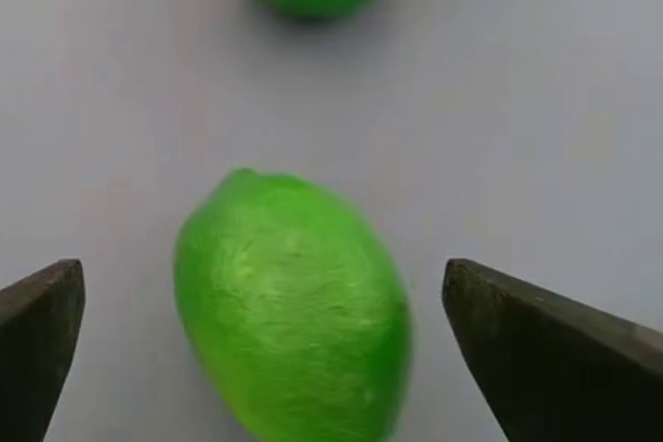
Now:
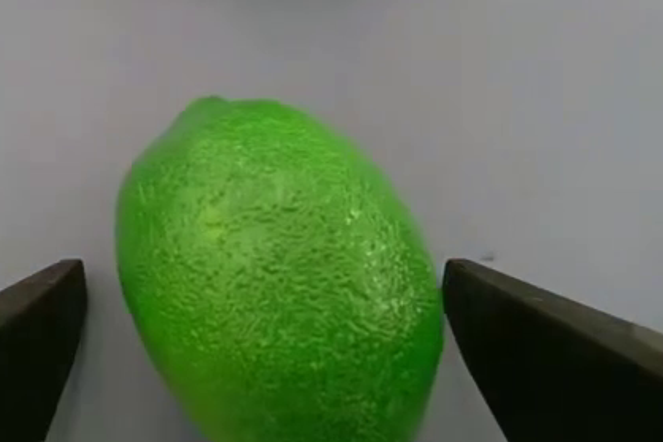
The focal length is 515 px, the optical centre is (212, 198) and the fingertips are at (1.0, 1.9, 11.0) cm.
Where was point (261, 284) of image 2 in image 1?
[276, 305]
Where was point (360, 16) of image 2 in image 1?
[371, 98]
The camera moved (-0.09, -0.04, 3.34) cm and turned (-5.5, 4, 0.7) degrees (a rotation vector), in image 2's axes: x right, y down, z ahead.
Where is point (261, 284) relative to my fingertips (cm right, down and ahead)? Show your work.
Match in image 1: (276, 305)
Lens distortion: small
Without the rotation = (276, 305) rotated by (5.5, -4, -0.7) degrees = (240, 253)
Parallax in y = 253 − 284 = -31 px
Pixels from centre = 253 − 198 = 55 px
Depth = (focal length × move down − pixels from centre × move ahead) / parallax = (515 × (-0.04) − 55 × 3.34) / (-31) = (-20.6 − 183.7) / (-31) = -204.3 / (-31) = 6.6 cm
Right of the camera = (x − centre x) × depth / focal length = (261 − 212) × 6.6 / 515 = 0.6 cm
Down from the camera = (y − centre y) × depth / focal length = (284 − 198) × 6.6 / 515 = 1.1 cm
Offset = (right, down, depth) − fingertips = (0.6, 1.1, 6.6) − (1.0, 1.9, 11.0) = (-0.4, -0.8, -4.4) cm
Between the fingers? no
